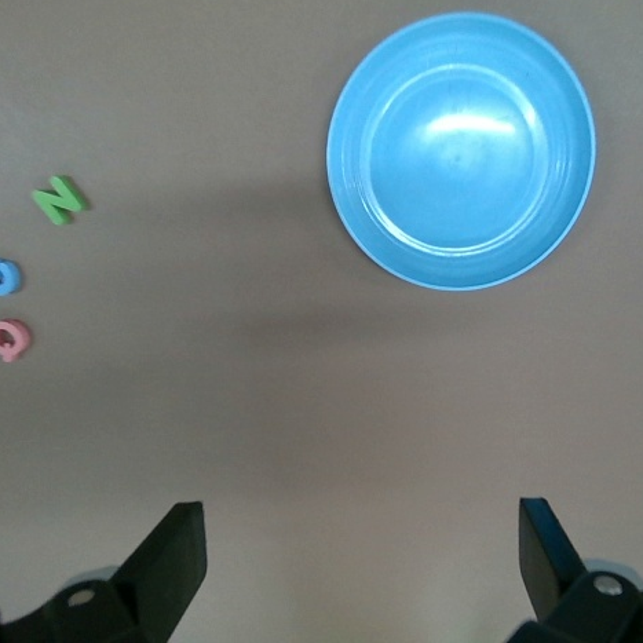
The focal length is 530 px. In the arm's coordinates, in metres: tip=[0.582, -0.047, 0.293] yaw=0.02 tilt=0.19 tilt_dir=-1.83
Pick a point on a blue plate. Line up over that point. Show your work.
Blue plate: pixel (460, 150)
Where the gripper would land: (398, 281)
Gap right in the picture ≈ 0.049 m
Gap up in the picture ≈ 0.104 m
Picture right, in the arm's axes = (cos(yaw), sin(yaw)) = (cos(0.02), sin(0.02)) = (1.000, 0.020)
Picture up, in the arm's axes = (-sin(yaw), cos(yaw)) = (-0.020, 1.000)
Move = gap right * picture right + gap up * picture up = 0.049 * (1.000, 0.020) + 0.104 * (-0.020, 1.000) = (0.047, 0.105) m
Goal = tip + move = (0.582, -0.047) + (0.047, 0.105) = (0.629, 0.058) m
Length of the move = sqrt(0.047^2 + 0.105^2) = 0.115 m
Lined up to begin with (within 0.02 m)? 0.115 >= 0.02, so no
